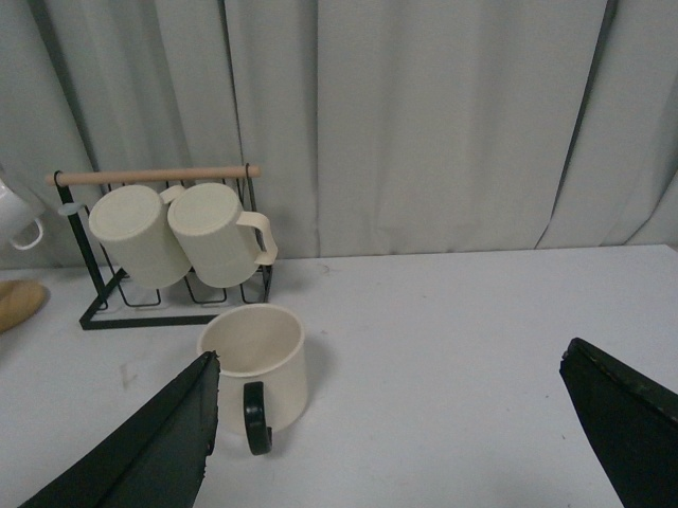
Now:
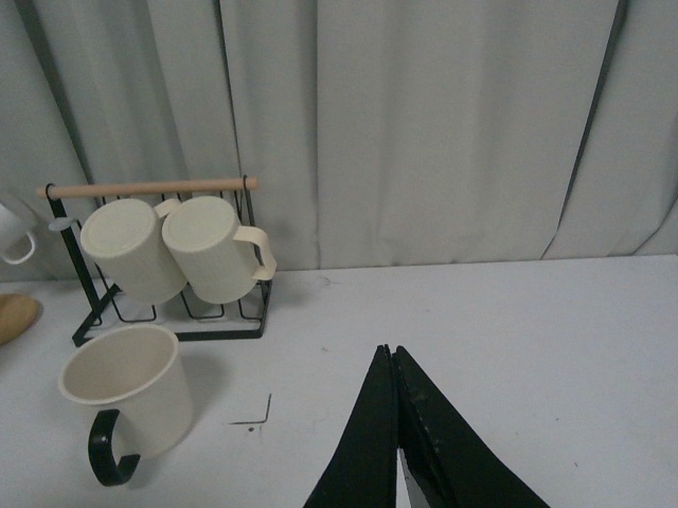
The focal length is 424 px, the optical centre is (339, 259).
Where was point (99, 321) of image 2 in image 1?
[105, 305]
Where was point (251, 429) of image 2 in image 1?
hidden
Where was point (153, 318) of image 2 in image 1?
[157, 302]
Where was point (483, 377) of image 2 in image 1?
[477, 358]
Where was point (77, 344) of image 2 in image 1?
[84, 327]
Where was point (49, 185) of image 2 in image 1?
[57, 172]
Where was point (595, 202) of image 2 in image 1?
[588, 192]
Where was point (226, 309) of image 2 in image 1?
[228, 294]
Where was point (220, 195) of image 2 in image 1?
[223, 182]
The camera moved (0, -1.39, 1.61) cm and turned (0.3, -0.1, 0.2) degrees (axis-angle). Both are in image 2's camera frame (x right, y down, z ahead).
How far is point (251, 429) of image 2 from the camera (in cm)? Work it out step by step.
Match in image 1: hidden, so can't triangulate
Estimated depth ≈ 39.3 cm
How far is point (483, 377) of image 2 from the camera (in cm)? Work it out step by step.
Match in image 1: (477, 358)
Lens distortion: small
Without the rotation = (477, 358) rotated by (-0.3, 0.1, -0.2) degrees = (478, 360)
Parallax in y = 360 − 377 = -17 px
Pixels from centre = 360 − 259 = 101 px
Depth = (focal length × move down − pixels from centre × move ahead) ÷ parallax = (424 × (-1.39) − 101 × 1.61) ÷ (-17) = (-589.36 − 162.61) ÷ (-17) = -751.97 ÷ (-17) = 44.2 cm
